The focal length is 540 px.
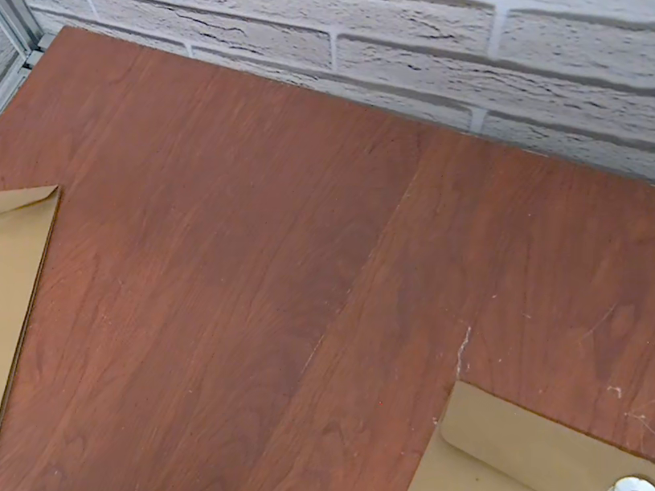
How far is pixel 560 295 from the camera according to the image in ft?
1.538

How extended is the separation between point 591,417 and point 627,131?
193mm

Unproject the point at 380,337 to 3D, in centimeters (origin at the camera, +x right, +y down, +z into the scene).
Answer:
(3.9, 7.1, 46.1)

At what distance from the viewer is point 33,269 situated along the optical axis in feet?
1.714

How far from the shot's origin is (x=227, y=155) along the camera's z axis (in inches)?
22.21

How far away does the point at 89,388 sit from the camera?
45.9 cm

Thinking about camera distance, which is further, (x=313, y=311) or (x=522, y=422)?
(x=313, y=311)

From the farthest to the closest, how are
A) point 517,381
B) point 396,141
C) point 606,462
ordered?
point 396,141, point 517,381, point 606,462

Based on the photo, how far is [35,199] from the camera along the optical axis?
0.560 m

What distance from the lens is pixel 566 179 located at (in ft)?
1.677

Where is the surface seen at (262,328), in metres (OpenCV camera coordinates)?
(-0.058, 0.067, 0.472)

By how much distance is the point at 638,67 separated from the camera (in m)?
0.433

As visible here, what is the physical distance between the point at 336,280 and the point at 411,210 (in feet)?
0.284

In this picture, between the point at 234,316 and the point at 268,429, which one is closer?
the point at 268,429

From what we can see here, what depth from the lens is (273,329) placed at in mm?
471

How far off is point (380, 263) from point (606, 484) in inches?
8.29

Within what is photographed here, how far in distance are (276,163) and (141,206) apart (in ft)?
0.472

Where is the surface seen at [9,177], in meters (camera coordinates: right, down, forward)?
(-0.378, -0.081, 0.590)

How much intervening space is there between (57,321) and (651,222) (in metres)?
0.504

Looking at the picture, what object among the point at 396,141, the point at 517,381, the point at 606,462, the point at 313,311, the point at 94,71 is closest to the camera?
the point at 606,462

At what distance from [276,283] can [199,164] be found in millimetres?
157

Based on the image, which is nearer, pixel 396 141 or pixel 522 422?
pixel 522 422

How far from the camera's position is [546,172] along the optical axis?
516 millimetres
